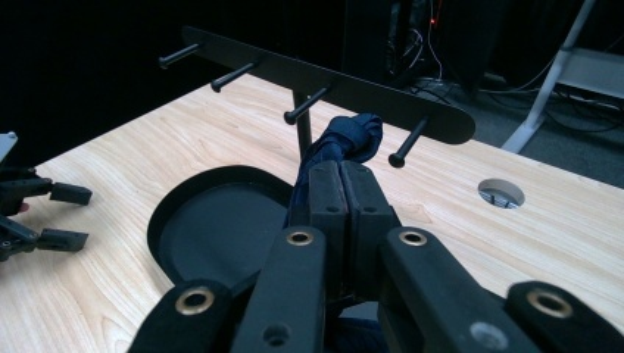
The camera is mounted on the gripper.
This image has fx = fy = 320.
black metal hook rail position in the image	<324, 81>
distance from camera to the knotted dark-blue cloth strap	5.7 in
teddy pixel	Not in this picture
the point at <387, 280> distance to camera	3.0 in
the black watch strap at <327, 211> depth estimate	Black watch strap not found
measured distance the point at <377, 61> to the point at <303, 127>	53.3 in
